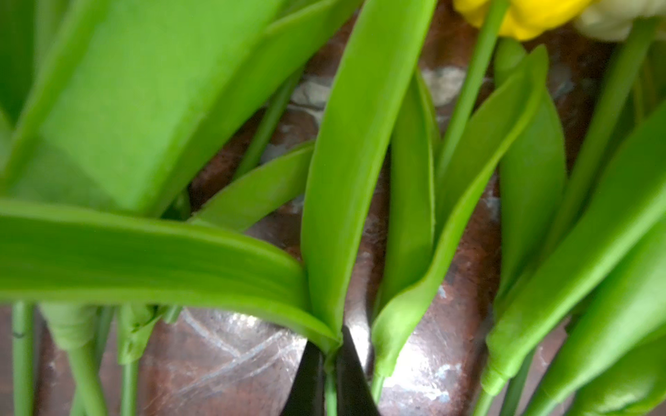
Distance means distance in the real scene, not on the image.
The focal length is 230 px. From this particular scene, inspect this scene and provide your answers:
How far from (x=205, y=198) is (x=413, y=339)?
0.323 feet

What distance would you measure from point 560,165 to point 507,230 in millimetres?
24

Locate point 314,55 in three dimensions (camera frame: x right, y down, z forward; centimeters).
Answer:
(-0.6, -4.5, 7.5)

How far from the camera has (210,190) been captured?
0.08 metres

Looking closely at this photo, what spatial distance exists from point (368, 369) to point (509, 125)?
0.330 feet

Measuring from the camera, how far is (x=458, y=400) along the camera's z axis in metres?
0.11

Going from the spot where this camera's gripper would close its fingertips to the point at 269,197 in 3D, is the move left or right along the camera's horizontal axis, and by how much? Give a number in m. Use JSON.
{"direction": "left", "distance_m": 0.019}

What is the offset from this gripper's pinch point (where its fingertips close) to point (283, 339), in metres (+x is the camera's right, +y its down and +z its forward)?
(-0.019, 0.000, 0.003)

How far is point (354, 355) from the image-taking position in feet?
0.25

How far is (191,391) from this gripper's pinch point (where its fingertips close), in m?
0.06

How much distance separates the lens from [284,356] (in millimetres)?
98

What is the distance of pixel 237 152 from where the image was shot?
80 millimetres

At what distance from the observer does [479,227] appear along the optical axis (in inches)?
3.55

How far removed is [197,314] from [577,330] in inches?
5.07

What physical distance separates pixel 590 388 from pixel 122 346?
0.506 feet

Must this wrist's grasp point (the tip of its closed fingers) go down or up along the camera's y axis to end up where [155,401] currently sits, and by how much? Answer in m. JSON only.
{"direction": "down", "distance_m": 0.027}

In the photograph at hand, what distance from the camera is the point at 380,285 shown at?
9.3 cm

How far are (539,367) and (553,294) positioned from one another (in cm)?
6.7

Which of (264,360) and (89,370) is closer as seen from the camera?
(89,370)

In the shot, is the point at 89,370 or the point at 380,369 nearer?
the point at 89,370

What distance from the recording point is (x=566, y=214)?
71 millimetres

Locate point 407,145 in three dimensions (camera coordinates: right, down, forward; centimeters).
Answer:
(2.3, -1.7, 7.1)

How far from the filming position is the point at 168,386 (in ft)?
0.33

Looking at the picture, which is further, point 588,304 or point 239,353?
point 239,353

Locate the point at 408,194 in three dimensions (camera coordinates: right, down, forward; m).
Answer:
(0.024, -0.004, 0.073)
